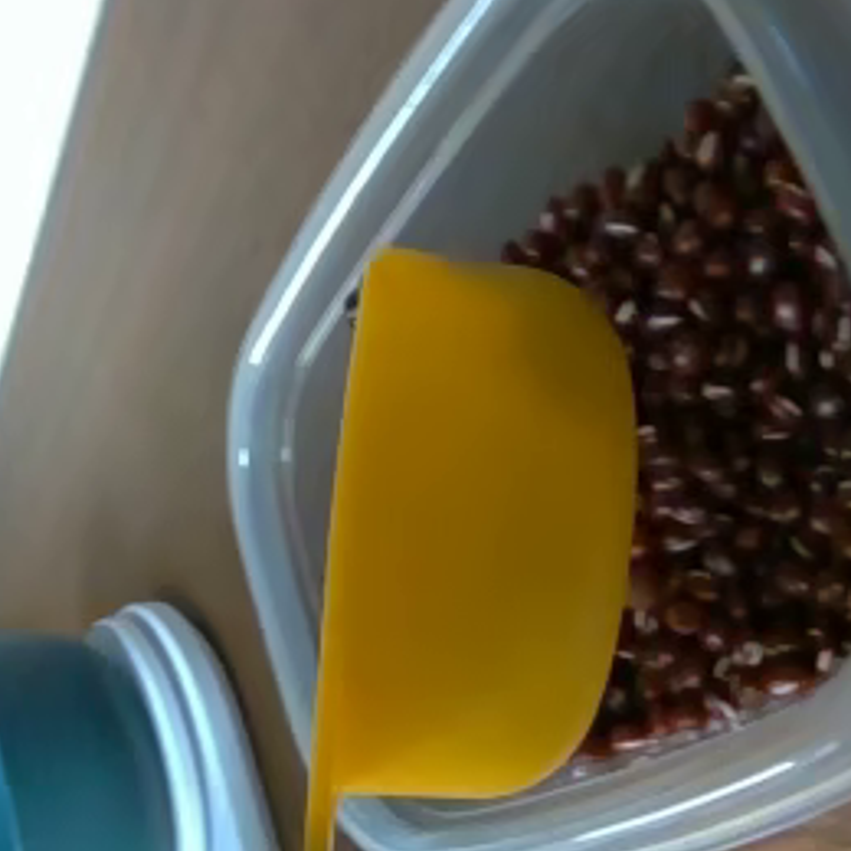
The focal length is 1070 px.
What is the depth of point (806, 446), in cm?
15.3
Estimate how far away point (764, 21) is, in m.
0.107
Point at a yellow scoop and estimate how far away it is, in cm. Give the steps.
Position in the image: (486, 443)
Edges: (452, 798), (508, 267)
Size in the image = sqrt((508 - 452)**2 + (798 - 267)**2) = 534 px
Physical size ~ 5.4 cm
Distance = focal length * physical size / size in the image = 1070 * 5.4 / 534 = 10.8 cm
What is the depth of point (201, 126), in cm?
41.8
